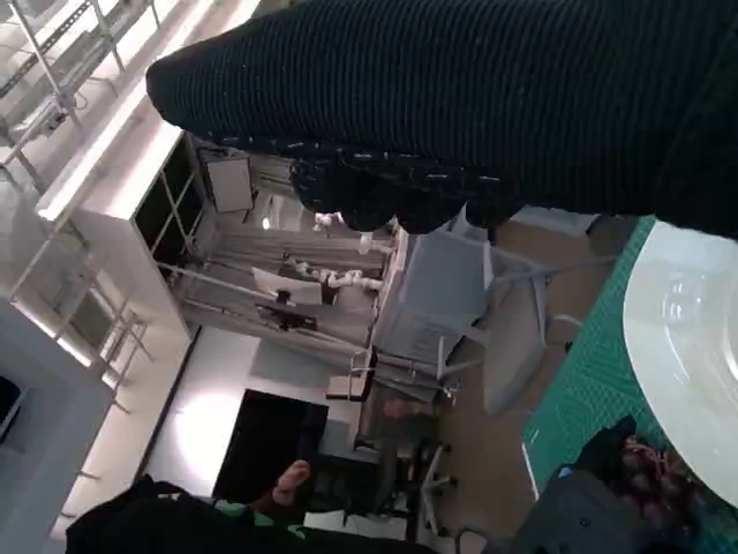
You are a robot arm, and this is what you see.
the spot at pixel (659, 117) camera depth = 2.1 in
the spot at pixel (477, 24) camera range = 2.4 in
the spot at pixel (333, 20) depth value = 2.7 in
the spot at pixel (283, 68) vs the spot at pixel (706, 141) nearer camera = the spot at pixel (706, 141)
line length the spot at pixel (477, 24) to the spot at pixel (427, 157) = 0.7 in
